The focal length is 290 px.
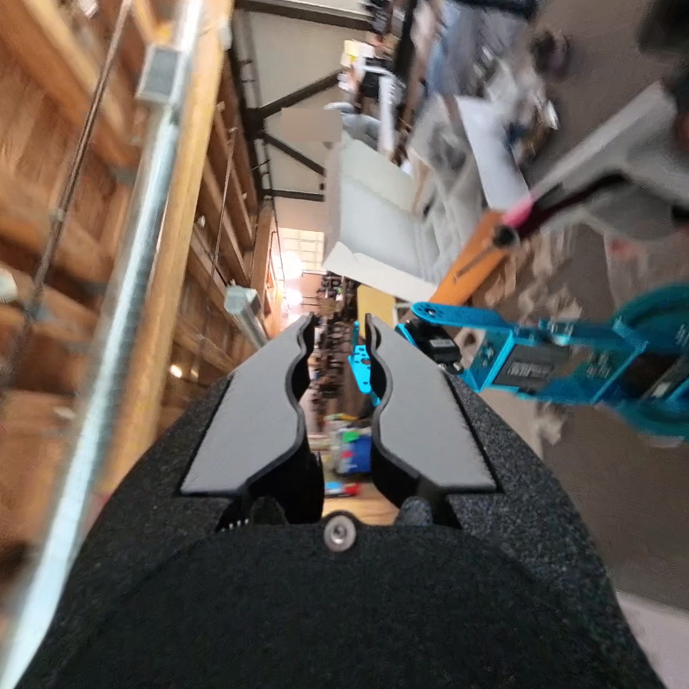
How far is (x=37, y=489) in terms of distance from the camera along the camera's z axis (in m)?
2.238

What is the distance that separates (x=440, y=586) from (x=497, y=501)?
2.3 cm

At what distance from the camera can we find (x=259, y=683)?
37 millimetres

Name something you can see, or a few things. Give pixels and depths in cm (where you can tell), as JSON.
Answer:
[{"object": "screwdriver", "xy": [524, 218], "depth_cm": 17.3}, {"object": "grey tabletop", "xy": [584, 505]}]

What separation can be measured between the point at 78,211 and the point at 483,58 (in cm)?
377.0

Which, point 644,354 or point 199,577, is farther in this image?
point 644,354

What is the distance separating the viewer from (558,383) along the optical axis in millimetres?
236

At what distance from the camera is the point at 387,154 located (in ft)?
8.694

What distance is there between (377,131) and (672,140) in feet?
14.385

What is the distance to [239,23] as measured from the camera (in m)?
4.832

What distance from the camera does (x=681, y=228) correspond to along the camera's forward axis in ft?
0.578

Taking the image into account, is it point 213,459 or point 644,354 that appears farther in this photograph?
point 644,354

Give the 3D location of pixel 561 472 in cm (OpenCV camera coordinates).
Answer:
(30.2, 17.7, 40.6)

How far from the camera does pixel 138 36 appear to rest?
2801mm

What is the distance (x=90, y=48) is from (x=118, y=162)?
834mm

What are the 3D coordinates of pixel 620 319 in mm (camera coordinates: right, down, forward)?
(256, -23, 271)

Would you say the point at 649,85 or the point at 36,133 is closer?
the point at 649,85

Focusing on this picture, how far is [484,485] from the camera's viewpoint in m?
0.063
